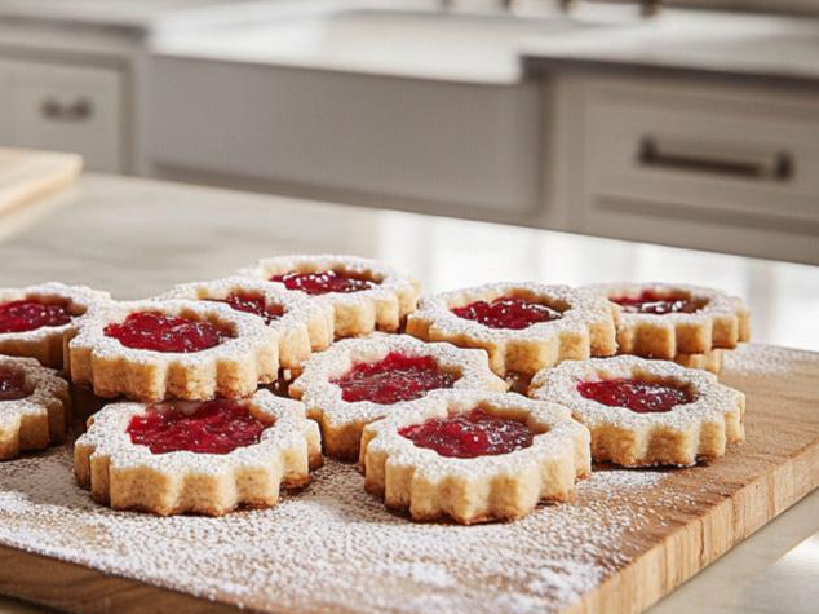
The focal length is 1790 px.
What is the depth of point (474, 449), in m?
1.056
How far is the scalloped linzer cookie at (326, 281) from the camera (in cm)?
137.4
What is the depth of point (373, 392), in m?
1.193
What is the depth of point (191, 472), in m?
1.071
